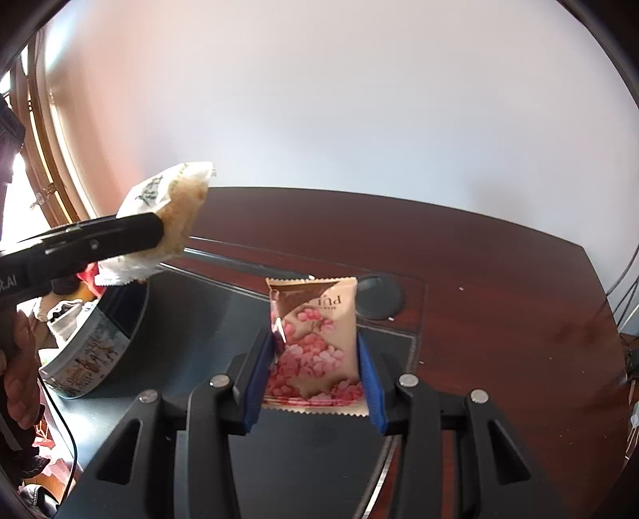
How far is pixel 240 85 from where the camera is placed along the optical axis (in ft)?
1.171

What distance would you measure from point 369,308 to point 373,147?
28.4 centimetres

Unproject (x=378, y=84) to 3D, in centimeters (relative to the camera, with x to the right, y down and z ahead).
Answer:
(10.2, -29.8, 28.9)

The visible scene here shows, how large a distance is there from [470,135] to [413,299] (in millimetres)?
286

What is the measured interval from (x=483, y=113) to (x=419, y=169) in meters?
0.158

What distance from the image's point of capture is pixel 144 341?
0.244 m

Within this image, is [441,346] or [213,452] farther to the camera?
[441,346]

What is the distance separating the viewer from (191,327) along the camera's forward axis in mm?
256

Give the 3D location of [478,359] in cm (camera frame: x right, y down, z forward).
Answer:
(16.1, 8.5, 18.6)

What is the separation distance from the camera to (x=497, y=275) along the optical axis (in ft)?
0.844

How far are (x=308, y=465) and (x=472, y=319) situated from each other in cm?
21.6

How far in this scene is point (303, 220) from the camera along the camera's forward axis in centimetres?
39.2

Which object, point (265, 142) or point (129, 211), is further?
point (265, 142)

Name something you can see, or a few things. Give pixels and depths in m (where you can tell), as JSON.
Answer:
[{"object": "round tin", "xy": [96, 343]}, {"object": "pink floral packet", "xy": [316, 339], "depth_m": 0.111}, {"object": "dark desk mat", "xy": [208, 319], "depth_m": 0.263}]

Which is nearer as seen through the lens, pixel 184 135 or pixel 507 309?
pixel 507 309

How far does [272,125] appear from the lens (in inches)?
15.98

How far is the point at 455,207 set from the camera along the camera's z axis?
0.378 m

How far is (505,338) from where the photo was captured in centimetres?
19.3
